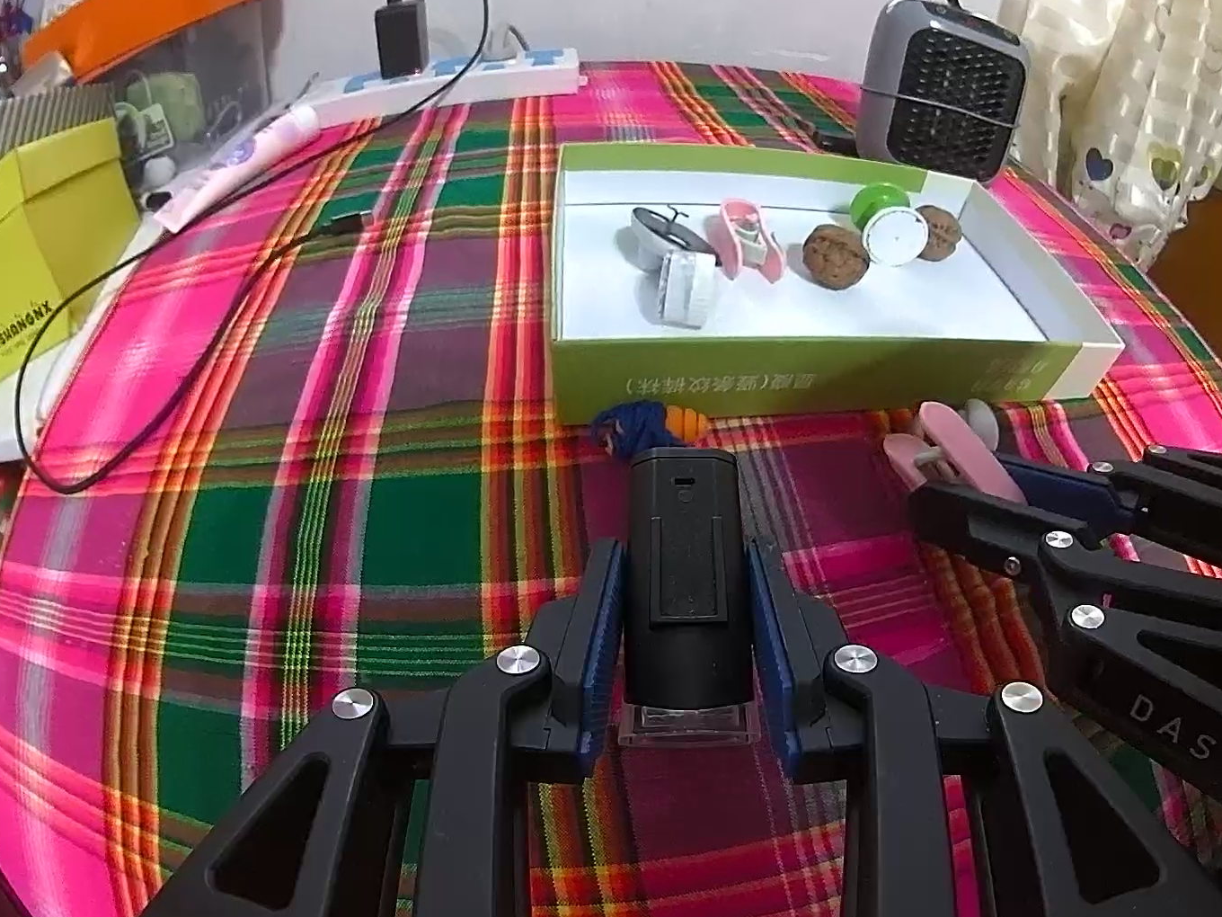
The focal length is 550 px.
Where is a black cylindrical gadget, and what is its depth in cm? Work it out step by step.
Pixel: (681, 574)
Endpoints: (626, 581), (749, 580)
Apparent size = √((749 - 626)² + (581 - 580)²) = 123 px
Physical size ≈ 2.5 cm
Distance from the camera = focal length × physical size / apparent size = 550 × 2.5 / 123 = 11.2 cm
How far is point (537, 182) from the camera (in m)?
0.278
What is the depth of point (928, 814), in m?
0.047
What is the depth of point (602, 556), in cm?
11.0
